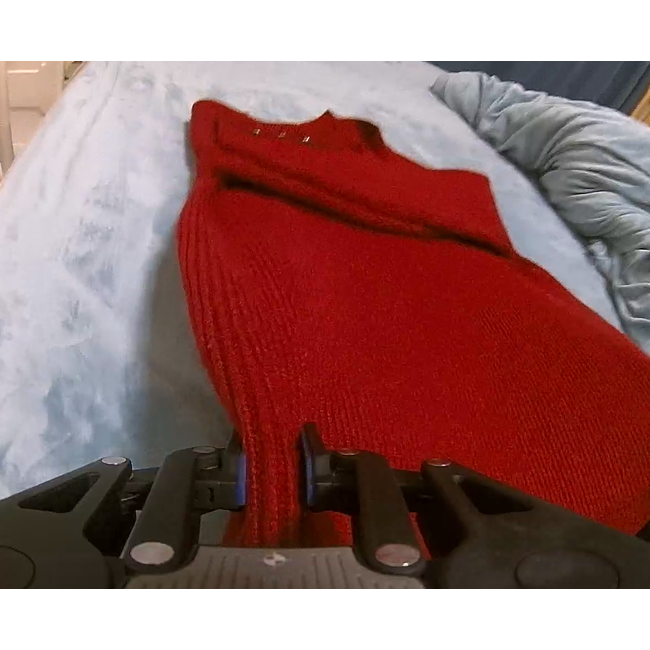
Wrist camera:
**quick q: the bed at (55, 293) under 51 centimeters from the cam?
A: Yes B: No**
A

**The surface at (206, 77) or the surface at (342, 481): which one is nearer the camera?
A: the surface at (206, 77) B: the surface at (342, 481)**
B

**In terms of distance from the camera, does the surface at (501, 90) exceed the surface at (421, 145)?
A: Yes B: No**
A

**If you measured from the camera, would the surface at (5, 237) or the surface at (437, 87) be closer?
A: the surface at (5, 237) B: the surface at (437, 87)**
A

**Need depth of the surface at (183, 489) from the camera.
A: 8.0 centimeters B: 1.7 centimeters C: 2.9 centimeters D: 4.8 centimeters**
A

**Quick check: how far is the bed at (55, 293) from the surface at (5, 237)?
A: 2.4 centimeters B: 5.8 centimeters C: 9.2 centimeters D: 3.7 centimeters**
C

